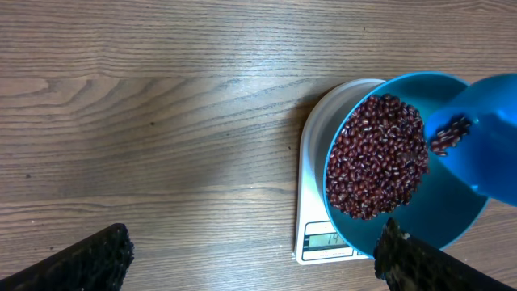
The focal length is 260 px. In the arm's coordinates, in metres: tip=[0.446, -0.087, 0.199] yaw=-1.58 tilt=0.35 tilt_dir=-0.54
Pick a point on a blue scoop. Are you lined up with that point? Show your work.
Blue scoop: pixel (480, 161)
Where the gripper would land: (224, 148)
Gap right in the picture ≈ 0.167 m
Gap up in the picture ≈ 0.012 m (measured in the arm's xy plane; from this camera angle, the point appears below the landing spot)
Picture right, in the arm's axes = (cos(yaw), sin(yaw)) = (cos(-1.58), sin(-1.58)) = (-0.009, -1.000)
Picture up, in the arm's axes = (-sin(yaw), cos(yaw)) = (1.000, -0.009)
Move = gap right × picture right + gap up × picture up = 0.167 × (-0.009, -1.000) + 0.012 × (1.000, -0.009) = (0.010, -0.167) m
New position = tip + move = (0.446, -0.087) + (0.010, -0.167) = (0.456, -0.254) m
Length of the move = √(0.010² + (-0.167)²) = 0.167 m
Lined up (within 0.02 m)? 0.167 ≥ 0.02, so no
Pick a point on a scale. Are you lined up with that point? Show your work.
Scale: pixel (320, 246)
Where the gripper would land: (224, 148)
Gap right in the picture ≈ 0.113 m
Gap up in the picture ≈ -0.122 m
Picture right, in the arm's axes = (cos(yaw), sin(yaw)) = (cos(-1.58), sin(-1.58)) = (-0.009, -1.000)
Picture up, in the arm's axes = (-sin(yaw), cos(yaw)) = (1.000, -0.009)
Move = gap right × picture right + gap up × picture up = 0.113 × (-0.009, -1.000) + (-0.122) × (1.000, -0.009) = (-0.123, -0.112) m
New position = tip + move = (0.446, -0.087) + (-0.123, -0.112) = (0.323, -0.199) m
Length of the move = √((-0.123)² + (-0.112)²) = 0.166 m
Lined up (within 0.02 m)? 0.166 ≥ 0.02, so no
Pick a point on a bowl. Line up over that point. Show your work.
Bowl: pixel (444, 209)
Where the gripper would land: (224, 148)
Gap right in the picture ≈ 0.215 m
Gap up in the picture ≈ -0.054 m
Picture right, in the arm's axes = (cos(yaw), sin(yaw)) = (cos(-1.58), sin(-1.58)) = (-0.009, -1.000)
Picture up, in the arm's axes = (-sin(yaw), cos(yaw)) = (1.000, -0.009)
Move = gap right × picture right + gap up × picture up = 0.215 × (-0.009, -1.000) + (-0.054) × (1.000, -0.009) = (-0.056, -0.215) m
New position = tip + move = (0.446, -0.087) + (-0.056, -0.215) = (0.390, -0.302) m
Length of the move = √((-0.056)² + (-0.215)²) = 0.222 m
Lined up before moving (within 0.02 m)? 0.222 ≥ 0.02, so no
